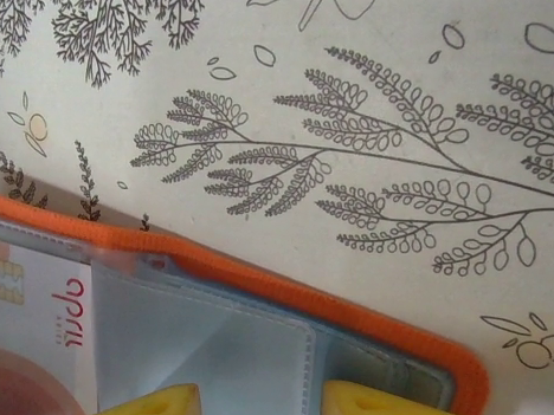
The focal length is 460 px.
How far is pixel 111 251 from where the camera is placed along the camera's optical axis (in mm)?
107

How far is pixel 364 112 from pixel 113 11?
65 millimetres

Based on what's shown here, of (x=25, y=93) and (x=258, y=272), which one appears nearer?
(x=258, y=272)

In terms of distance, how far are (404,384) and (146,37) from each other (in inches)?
3.61

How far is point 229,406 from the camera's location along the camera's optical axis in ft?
0.323

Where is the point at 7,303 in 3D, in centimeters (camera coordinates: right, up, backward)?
(-6.9, -2.5, -11.4)

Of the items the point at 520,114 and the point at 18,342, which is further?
the point at 18,342

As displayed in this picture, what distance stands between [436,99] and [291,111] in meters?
0.027

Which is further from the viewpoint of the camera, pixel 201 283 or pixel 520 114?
pixel 201 283

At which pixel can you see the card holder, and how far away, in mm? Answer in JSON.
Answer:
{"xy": [347, 306], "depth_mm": 92}

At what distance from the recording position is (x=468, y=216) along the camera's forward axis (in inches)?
3.18

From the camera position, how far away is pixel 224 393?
0.323 feet

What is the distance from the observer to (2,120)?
13.2cm

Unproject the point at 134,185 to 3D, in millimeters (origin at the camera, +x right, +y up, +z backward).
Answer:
(-35, 5, -113)

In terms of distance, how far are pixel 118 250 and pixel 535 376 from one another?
89 millimetres

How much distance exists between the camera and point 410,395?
0.286 ft

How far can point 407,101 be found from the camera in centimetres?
8.2

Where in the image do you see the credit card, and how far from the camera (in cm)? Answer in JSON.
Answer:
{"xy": [5, 337], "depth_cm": 11.7}

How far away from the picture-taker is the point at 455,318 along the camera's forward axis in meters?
0.084
